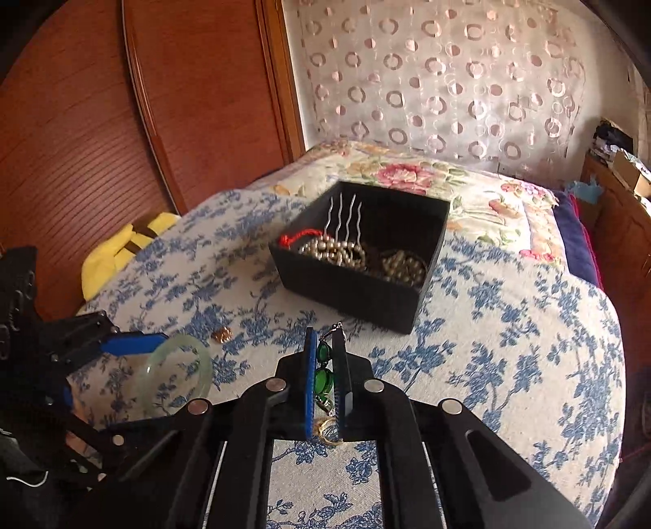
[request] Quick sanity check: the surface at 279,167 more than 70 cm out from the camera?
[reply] Yes
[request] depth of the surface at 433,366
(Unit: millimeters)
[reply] 166 mm
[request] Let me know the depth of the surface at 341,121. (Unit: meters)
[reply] 1.875 m
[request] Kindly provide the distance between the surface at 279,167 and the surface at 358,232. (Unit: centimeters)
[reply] 119.5 cm
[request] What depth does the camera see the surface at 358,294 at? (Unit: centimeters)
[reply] 18.2 cm
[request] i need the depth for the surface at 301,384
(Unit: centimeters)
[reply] 8.1 cm
